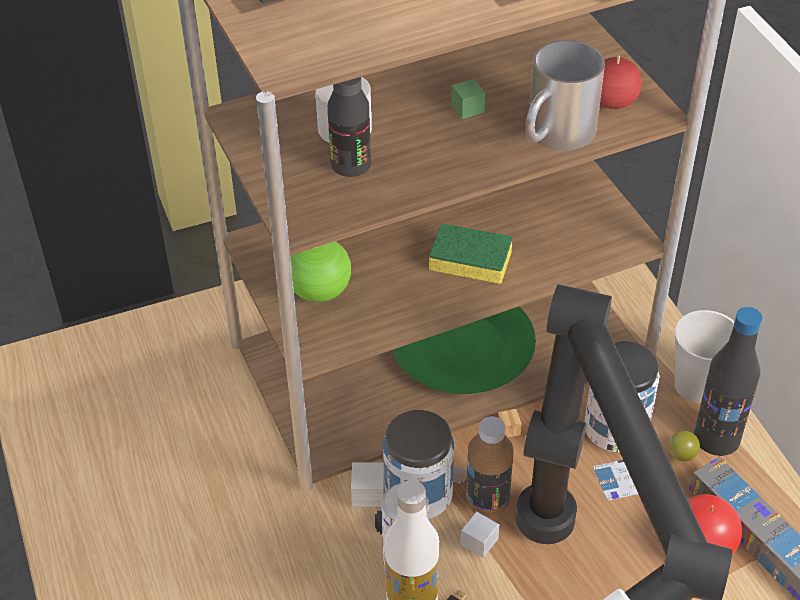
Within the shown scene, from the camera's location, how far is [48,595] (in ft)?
5.189

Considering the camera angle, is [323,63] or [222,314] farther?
[222,314]

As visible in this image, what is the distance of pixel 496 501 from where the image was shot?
64.13 inches

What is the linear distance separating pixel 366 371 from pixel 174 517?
0.326 meters

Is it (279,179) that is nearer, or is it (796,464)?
(279,179)

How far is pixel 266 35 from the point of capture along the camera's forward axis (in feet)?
4.274

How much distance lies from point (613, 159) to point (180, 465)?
1828 mm

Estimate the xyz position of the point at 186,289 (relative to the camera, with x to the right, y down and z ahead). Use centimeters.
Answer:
(-47.4, -2.3, 297.2)

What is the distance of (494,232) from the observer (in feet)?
5.558

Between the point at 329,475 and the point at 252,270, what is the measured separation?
277 millimetres

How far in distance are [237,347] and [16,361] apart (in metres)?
0.302

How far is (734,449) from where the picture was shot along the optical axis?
5.608ft

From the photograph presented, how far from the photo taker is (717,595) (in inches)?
50.38

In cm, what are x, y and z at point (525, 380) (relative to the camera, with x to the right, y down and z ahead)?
(16.8, 10.8, 179.0)

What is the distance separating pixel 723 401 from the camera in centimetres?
163.5

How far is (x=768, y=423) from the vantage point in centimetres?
219.7
